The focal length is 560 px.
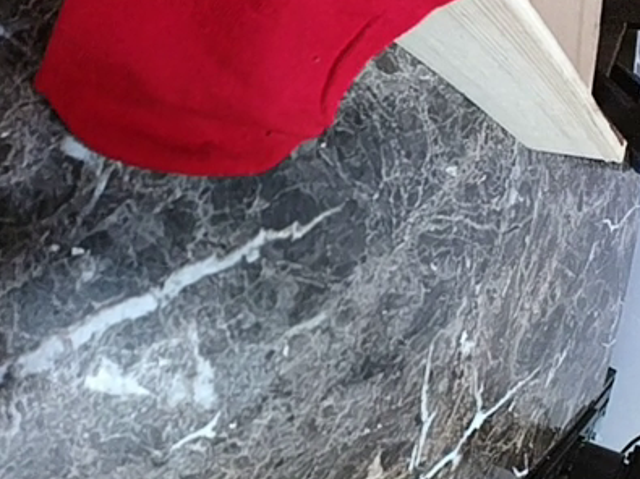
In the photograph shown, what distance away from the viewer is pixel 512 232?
0.938ft

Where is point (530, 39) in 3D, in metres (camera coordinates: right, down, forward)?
(0.061, -0.058, 0.147)

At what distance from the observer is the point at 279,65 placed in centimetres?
10.7

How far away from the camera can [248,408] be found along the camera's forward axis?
16.3 centimetres

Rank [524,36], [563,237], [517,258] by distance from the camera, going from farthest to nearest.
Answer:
[563,237]
[517,258]
[524,36]

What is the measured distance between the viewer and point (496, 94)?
20.5 cm

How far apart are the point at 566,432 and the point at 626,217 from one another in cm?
23.2

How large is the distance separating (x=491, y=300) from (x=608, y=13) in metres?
0.155

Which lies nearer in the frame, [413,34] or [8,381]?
[8,381]

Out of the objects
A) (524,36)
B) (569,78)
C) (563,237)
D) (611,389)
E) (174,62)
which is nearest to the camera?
(174,62)

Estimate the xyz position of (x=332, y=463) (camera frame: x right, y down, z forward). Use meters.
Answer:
(0.005, 0.087, 0.204)

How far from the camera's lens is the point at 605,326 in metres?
0.547

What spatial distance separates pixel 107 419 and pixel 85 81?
8.1cm

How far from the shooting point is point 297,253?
0.166m

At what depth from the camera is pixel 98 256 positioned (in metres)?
0.118

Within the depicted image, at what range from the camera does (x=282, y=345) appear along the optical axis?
0.553 ft

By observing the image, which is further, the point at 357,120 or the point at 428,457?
the point at 428,457

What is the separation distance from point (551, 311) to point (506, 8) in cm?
28.9

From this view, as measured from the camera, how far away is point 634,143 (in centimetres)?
18.8

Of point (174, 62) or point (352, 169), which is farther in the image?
point (352, 169)

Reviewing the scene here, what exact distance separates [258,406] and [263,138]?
8.5 cm

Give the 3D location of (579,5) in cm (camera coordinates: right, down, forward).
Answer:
(10.1, -9.1, 18.7)

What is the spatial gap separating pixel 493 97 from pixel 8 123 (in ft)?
0.580
